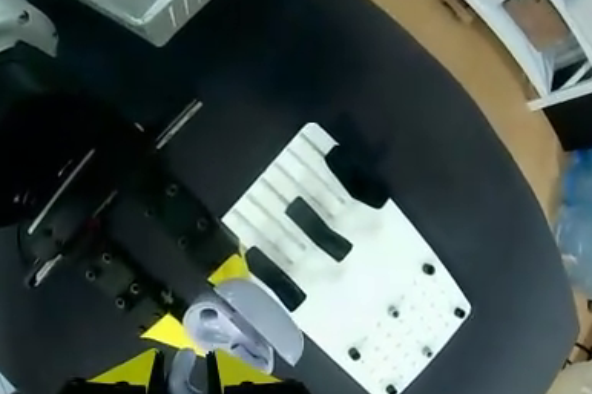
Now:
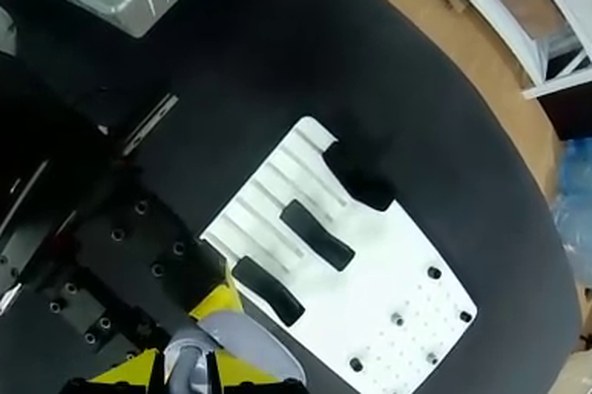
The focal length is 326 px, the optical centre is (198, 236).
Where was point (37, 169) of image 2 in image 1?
[85, 156]
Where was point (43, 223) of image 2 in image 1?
[85, 201]
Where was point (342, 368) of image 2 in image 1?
[341, 356]
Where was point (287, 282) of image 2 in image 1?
[291, 272]
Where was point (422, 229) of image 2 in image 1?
[417, 227]
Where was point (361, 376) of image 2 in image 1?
[358, 365]
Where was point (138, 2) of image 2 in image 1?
[162, 14]
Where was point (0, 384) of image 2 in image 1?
[13, 368]
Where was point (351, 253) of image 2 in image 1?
[349, 246]
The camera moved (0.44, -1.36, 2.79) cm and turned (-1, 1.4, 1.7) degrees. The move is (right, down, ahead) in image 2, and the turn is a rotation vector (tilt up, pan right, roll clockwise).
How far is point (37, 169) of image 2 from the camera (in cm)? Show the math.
Same point in image 1: (85, 156)
Lens distortion: too large to triangulate
Depth by eye ≈ 10.5 cm
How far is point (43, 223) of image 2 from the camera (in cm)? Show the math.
Same point in image 1: (85, 201)
Lens distortion: too large to triangulate
Depth by eye ≈ 11.3 cm
